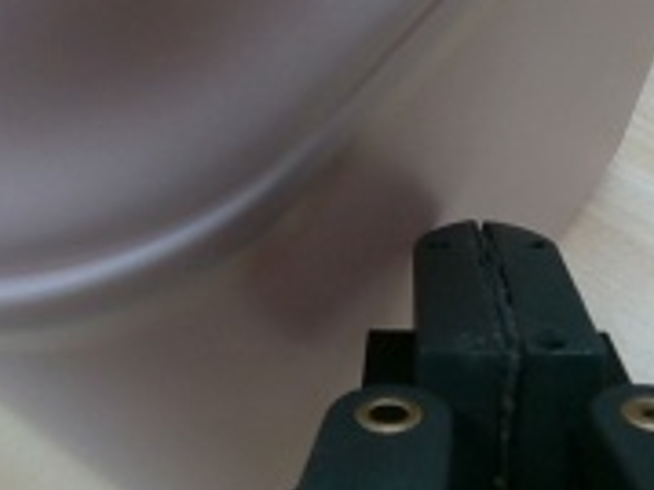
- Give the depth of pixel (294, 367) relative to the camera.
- About 0.101 m.
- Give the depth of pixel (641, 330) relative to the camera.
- About 0.181 m.
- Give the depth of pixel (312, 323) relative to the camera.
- About 0.095 m.
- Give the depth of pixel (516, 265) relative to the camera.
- About 0.095 m.
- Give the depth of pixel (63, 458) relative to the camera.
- About 0.177 m.
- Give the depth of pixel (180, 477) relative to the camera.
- About 0.128 m.
